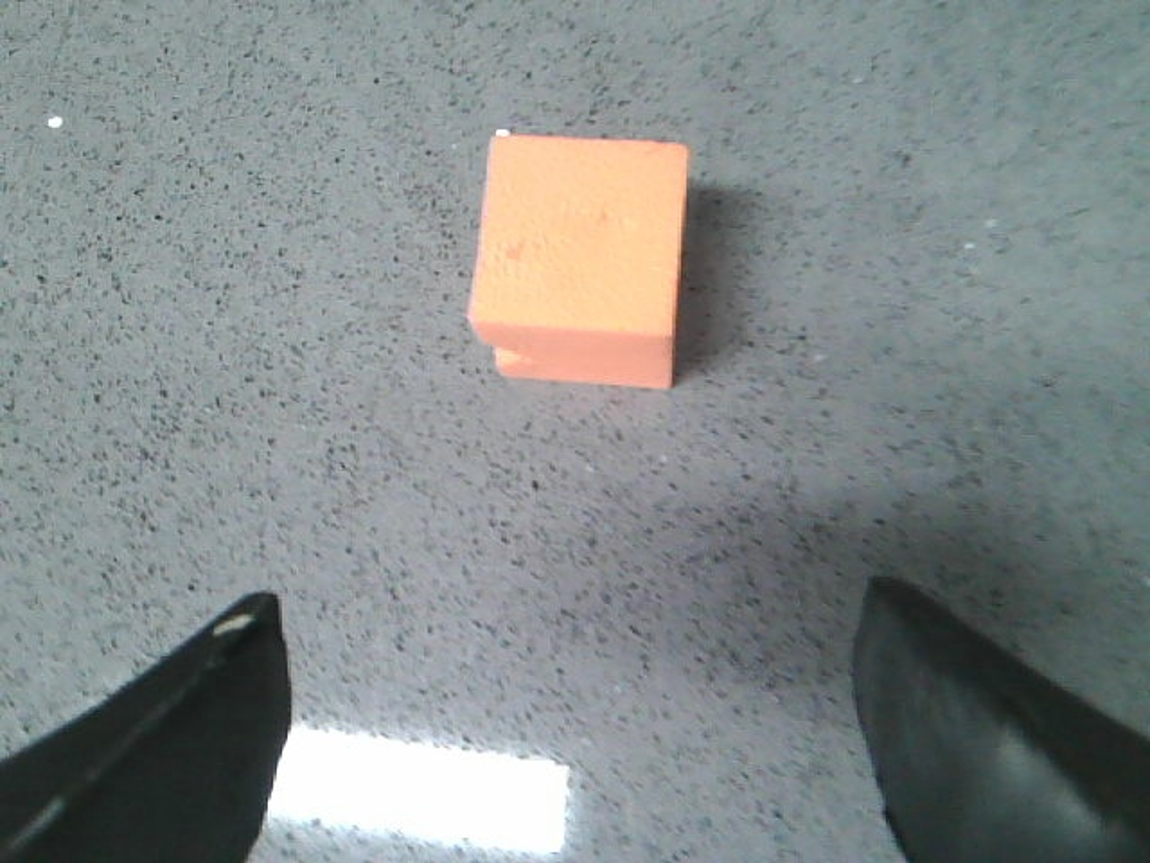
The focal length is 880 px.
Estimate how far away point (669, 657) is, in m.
0.285
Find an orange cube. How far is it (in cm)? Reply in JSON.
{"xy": [581, 234], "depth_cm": 25.7}
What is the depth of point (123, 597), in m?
0.306
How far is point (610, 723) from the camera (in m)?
0.282
